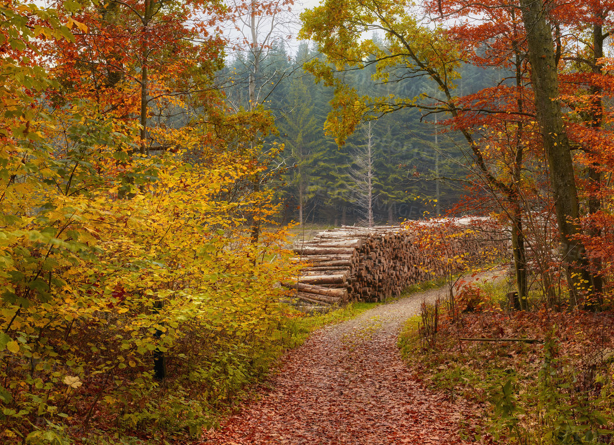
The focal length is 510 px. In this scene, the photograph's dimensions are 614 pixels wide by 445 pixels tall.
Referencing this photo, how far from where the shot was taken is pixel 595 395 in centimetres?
494

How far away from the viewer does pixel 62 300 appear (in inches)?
185

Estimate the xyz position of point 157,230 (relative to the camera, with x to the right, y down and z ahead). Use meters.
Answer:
(-1.73, 0.10, 6.19)

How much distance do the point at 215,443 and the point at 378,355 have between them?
555 centimetres

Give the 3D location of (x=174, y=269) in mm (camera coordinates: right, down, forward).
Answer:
(-1615, 580, 6515)

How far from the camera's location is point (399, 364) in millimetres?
9955

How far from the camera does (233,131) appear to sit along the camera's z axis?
1202 cm

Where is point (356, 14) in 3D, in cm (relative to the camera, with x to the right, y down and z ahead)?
(118, -487, 1195)

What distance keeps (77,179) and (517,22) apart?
28.3 feet

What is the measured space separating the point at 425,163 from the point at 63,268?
1778 inches

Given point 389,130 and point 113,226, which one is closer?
point 113,226

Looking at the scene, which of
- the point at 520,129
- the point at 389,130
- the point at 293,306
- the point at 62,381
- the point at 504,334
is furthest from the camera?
the point at 389,130

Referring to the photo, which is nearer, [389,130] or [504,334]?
[504,334]

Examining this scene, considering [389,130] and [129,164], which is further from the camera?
[389,130]

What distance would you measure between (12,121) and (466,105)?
394 inches

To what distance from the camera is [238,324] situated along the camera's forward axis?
7722 mm

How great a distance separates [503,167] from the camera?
11822 mm

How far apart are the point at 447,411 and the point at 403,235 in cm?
1578

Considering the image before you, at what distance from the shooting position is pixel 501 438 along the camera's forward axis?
5139 mm

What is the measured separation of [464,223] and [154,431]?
33.4 ft

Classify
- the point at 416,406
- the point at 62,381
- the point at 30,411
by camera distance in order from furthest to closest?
the point at 416,406
the point at 62,381
the point at 30,411

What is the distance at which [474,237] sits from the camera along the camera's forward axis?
67.8 feet

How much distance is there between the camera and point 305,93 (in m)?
49.5
